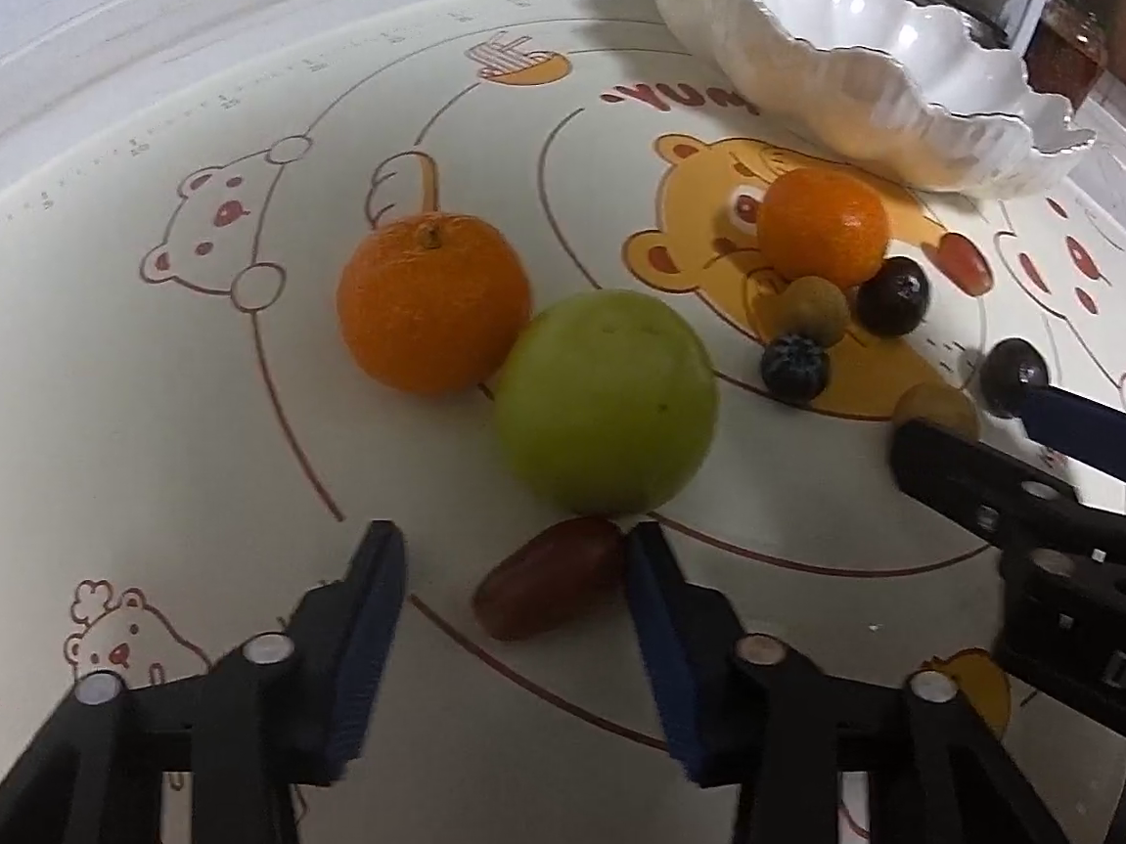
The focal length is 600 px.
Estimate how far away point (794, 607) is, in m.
0.126
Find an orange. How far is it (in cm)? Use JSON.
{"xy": [430, 295], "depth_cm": 12.9}
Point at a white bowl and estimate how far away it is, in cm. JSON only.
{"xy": [887, 78], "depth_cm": 16.9}
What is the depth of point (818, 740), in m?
0.057
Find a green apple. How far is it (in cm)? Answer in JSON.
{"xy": [605, 396], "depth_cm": 10.9}
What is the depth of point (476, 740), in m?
0.107
